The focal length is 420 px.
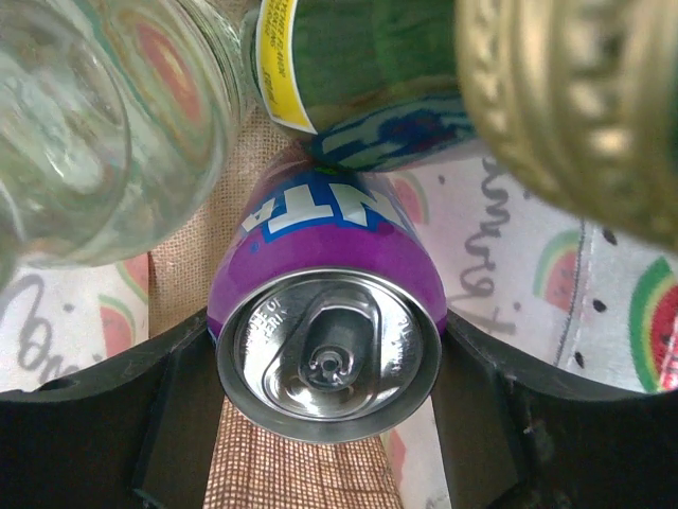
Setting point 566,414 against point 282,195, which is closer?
point 566,414

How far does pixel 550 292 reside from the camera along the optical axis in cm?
9.7

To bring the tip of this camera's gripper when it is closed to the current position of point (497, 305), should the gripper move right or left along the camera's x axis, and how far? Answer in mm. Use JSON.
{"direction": "right", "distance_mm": 49}

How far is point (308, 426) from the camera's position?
109 mm

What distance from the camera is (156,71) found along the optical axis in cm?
7.2

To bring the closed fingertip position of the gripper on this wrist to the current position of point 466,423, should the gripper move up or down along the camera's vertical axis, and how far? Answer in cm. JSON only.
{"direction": "down", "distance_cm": 2.3}

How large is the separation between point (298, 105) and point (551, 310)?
73mm

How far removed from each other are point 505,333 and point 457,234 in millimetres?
40

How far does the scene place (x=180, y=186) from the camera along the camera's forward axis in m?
0.083

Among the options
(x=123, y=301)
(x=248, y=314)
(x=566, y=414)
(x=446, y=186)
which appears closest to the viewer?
(x=566, y=414)

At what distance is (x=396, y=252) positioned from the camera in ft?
0.322

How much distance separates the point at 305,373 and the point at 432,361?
0.031 m

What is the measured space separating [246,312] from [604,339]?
74 mm

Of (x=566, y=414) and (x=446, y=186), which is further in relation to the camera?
(x=446, y=186)

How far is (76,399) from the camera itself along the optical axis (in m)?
0.062

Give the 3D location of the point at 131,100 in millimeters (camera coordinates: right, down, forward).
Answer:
(-34, -27, 69)

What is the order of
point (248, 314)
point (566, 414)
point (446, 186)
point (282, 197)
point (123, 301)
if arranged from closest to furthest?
point (566, 414) < point (248, 314) < point (282, 197) < point (446, 186) < point (123, 301)

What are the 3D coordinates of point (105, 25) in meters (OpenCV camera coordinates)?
(-0.035, -0.036, 0.064)

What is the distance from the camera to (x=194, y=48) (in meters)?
0.078

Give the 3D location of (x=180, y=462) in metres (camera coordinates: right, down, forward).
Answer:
(-0.037, 0.050, 0.100)

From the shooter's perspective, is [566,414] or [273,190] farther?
[273,190]

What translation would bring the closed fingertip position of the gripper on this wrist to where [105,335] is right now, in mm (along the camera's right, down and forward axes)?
(-97, 15, 30)

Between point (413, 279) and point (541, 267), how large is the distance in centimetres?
3.2

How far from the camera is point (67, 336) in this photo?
0.159 metres

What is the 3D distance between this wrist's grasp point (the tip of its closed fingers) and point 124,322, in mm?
104

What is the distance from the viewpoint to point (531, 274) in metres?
0.104

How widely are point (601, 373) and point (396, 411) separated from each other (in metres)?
0.048
